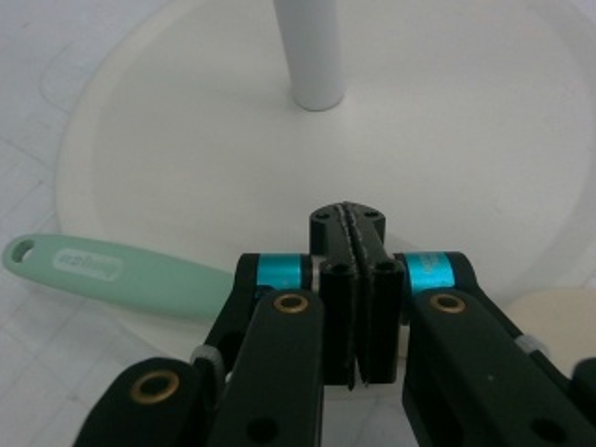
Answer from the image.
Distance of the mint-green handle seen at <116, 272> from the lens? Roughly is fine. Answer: Looks like 120 mm.
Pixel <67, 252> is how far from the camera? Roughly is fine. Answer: Roughly 125 mm.
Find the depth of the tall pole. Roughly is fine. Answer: It's 130 mm away.
